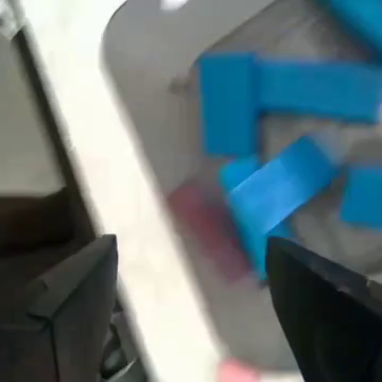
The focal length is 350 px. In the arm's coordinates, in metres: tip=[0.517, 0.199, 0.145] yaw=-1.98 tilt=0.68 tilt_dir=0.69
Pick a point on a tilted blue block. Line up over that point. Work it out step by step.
Tilted blue block: pixel (280, 189)
Spot straight below the gripper: (287, 215)
Offset right in the image ≈ -0.004 m
Offset up in the image ≈ 0.015 m
Image right, in the arm's axes = (cos(yaw), sin(yaw)) = (cos(-1.98), sin(-1.98)) = (-0.398, -0.917)
Image up, in the arm's axes = (-sin(yaw), cos(yaw)) = (0.917, -0.398)
Move = offset right * image right + offset up * image up = -0.004 * (-0.398, -0.917) + 0.015 * (0.917, -0.398) = (0.015, -0.002) m
Target = tip + move = (0.517, 0.199) + (0.015, -0.002) = (0.532, 0.197) m
Distance to move = sqrt(0.015^2 + (-0.002)^2) = 0.015 m
Lined up to begin with (within 0.02 m)? 0.015 < 0.02, so yes
